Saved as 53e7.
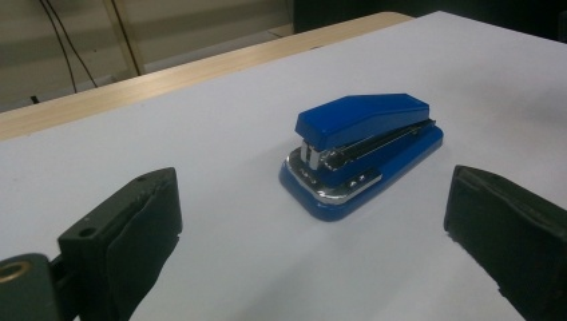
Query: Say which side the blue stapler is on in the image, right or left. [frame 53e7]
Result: Right.
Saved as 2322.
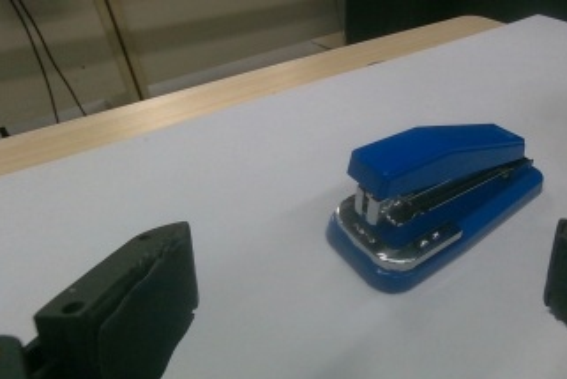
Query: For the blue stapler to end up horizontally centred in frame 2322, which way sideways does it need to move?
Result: Left.
